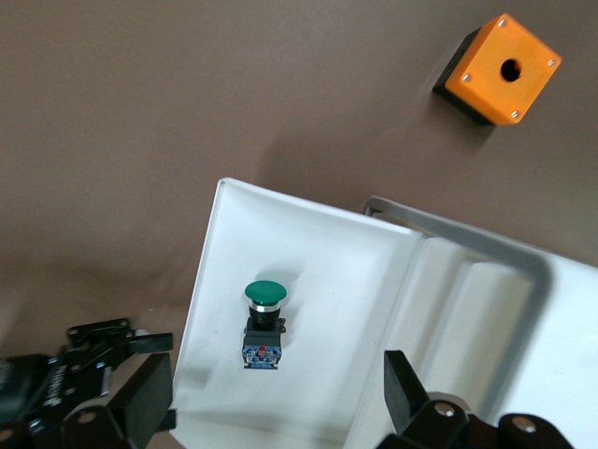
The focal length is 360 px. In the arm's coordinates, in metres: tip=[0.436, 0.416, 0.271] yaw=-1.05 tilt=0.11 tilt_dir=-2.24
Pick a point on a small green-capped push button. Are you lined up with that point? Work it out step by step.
Small green-capped push button: pixel (266, 294)
Going straight down, the gripper lands at: (279, 247)
Offset right in the picture ≈ -0.012 m
Offset up in the picture ≈ -0.038 m
Picture right, in the arm's axes = (cos(yaw), sin(yaw)) = (cos(-1.05), sin(-1.05)) = (0.498, -0.867)
Picture up, in the arm's axes = (-sin(yaw), cos(yaw)) = (0.867, 0.498)
Move = offset right · picture right + offset up · picture up = -0.012 · (0.498, -0.867) + (-0.038) · (0.867, 0.498) = (-0.039, -0.009) m
Goal = tip + move = (0.436, 0.416) + (-0.039, -0.009) = (0.397, 0.407) m
Length of the move = √((-0.039)² + (-0.009)²) = 0.040 m
Lined up (within 0.02 m)? 0.040 ≥ 0.02, so no
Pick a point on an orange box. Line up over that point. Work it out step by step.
Orange box: pixel (501, 67)
Going straight down, the gripper lands at: (279, 247)
Offset right in the picture ≈ 0.223 m
Offset up in the picture ≈ 0.166 m
Picture right, in the arm's axes = (cos(yaw), sin(yaw)) = (cos(-1.05), sin(-1.05)) = (0.498, -0.867)
Picture up, in the arm's axes = (-sin(yaw), cos(yaw)) = (0.867, 0.498)
Move = offset right · picture right + offset up · picture up = 0.223 · (0.498, -0.867) + 0.166 · (0.867, 0.498) = (0.255, -0.111) m
Goal = tip + move = (0.436, 0.416) + (0.255, -0.111) = (0.691, 0.305) m
Length of the move = √(0.255² + (-0.111)²) = 0.278 m
Lined up to begin with (within 0.02 m)? 0.278 ≥ 0.02, so no
